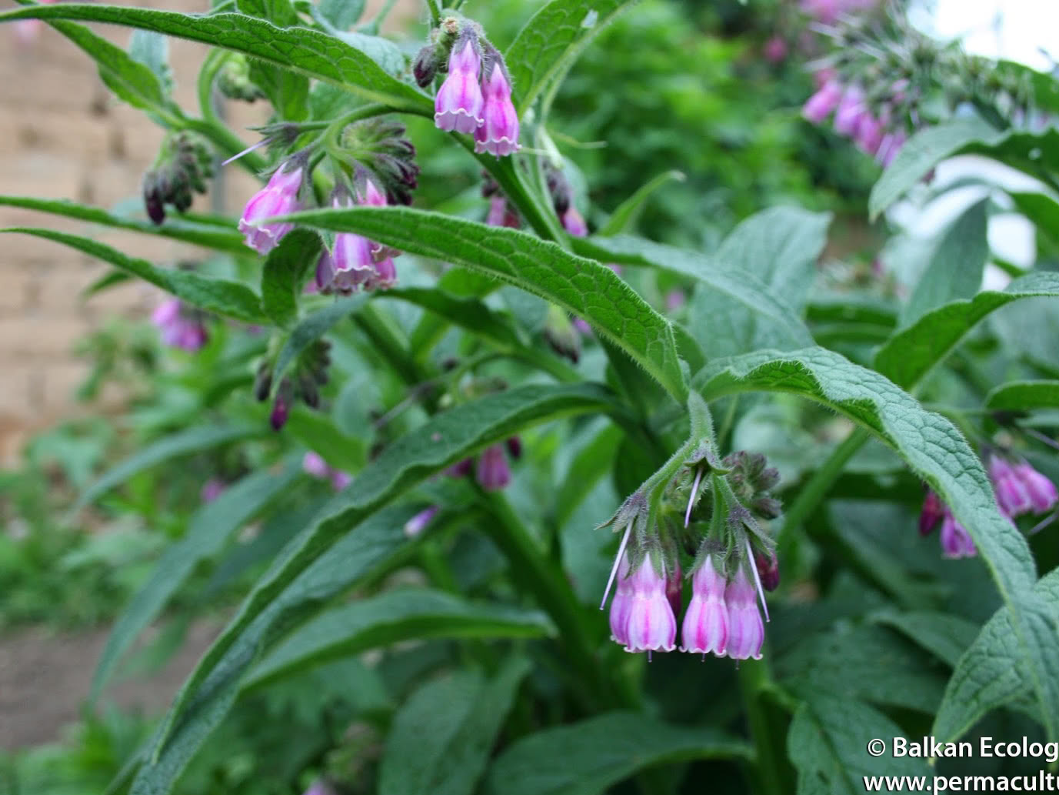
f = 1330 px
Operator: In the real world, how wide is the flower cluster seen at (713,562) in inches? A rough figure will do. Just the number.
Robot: 1
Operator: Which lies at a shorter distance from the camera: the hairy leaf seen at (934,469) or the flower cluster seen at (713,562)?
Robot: hairy leaf
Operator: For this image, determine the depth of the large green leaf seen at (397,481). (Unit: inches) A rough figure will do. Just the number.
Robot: 9
